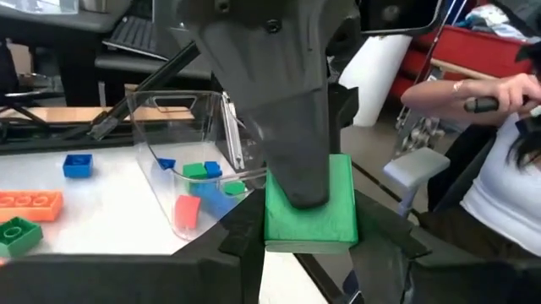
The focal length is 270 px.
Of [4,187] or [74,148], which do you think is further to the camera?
[74,148]

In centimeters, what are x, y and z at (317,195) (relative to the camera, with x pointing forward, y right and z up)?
(8.8, 1.4, -1.3)

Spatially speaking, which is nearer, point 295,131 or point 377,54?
point 295,131

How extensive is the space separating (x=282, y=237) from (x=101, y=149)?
48.6 centimetres

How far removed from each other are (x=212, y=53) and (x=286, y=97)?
31 millimetres

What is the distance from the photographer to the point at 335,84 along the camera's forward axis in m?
0.174

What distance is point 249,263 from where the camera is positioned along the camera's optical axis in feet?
0.236

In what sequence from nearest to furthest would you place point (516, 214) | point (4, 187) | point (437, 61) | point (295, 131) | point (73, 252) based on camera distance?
point (295, 131) → point (73, 252) → point (4, 187) → point (516, 214) → point (437, 61)

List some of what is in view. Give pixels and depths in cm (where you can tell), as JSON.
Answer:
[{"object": "green block", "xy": [308, 214], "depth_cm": 9.1}, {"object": "person", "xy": [507, 160], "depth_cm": 58.6}, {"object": "clear tray", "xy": [183, 127]}]

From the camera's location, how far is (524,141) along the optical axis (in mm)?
553

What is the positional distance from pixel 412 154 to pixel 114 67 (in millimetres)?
877

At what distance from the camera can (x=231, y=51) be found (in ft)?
0.307

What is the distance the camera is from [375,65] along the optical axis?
93.33 inches

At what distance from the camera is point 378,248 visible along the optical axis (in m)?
0.072

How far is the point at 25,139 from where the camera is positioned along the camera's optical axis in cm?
43.3

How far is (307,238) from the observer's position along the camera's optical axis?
88mm

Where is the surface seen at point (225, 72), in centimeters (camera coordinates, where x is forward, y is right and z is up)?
(9.4, -1.6, 2.8)

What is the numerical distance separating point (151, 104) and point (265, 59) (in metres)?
0.424
